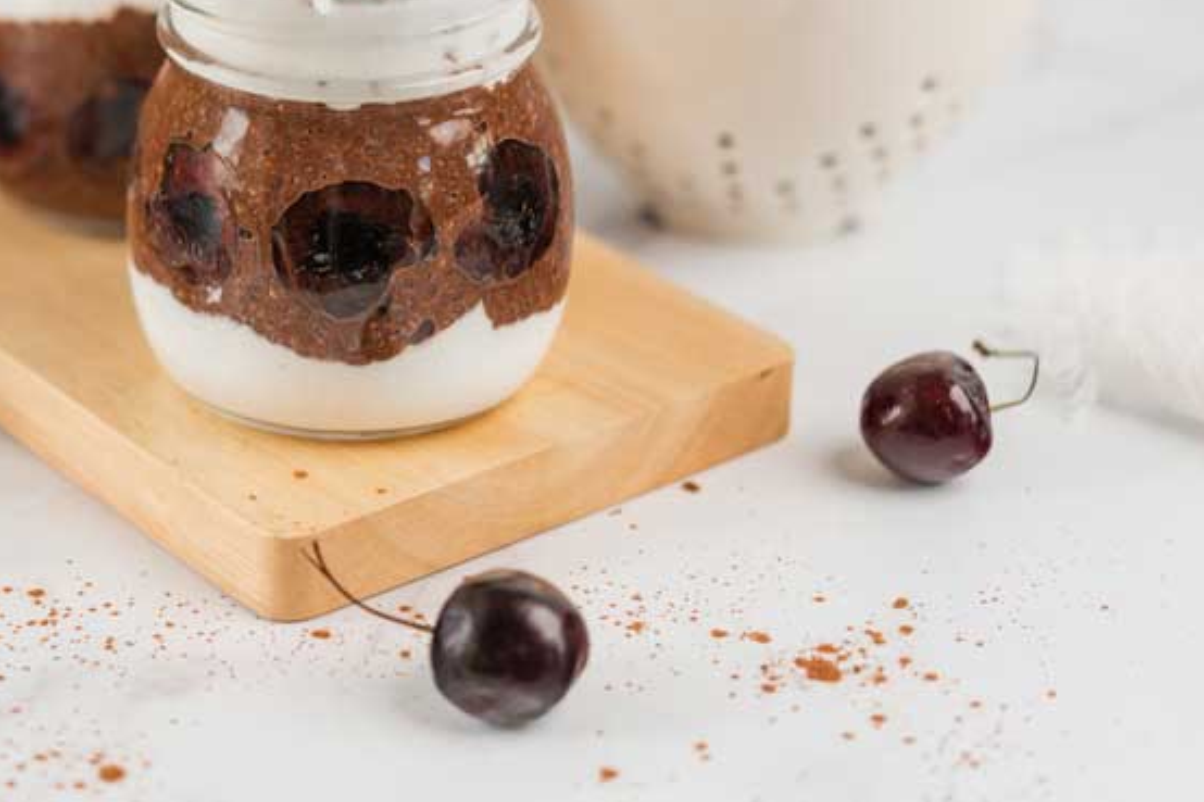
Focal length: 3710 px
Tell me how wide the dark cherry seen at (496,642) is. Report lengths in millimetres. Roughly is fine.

From the image, the width of the dark cherry seen at (496,642) is estimated at 25 millimeters.

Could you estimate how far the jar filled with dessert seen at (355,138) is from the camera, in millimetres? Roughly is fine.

Seen from the camera, the jar filled with dessert seen at (355,138) lies at a depth of 662 millimeters.

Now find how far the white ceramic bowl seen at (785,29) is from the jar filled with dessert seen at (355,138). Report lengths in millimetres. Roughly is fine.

The straight-line distance between the jar filled with dessert seen at (355,138) and the white ceramic bowl seen at (785,29) is 126 millimeters.

